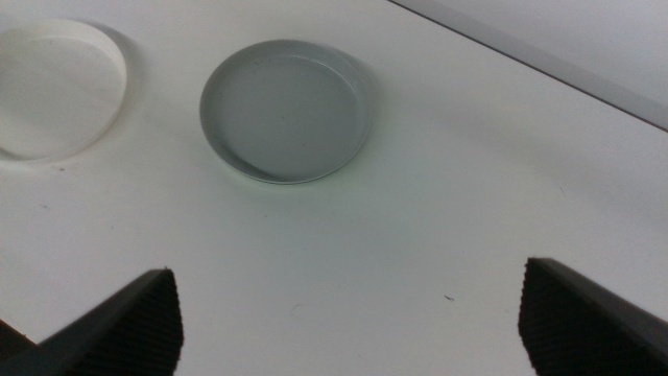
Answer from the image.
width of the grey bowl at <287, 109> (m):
0.19
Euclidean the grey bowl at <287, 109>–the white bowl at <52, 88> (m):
0.26
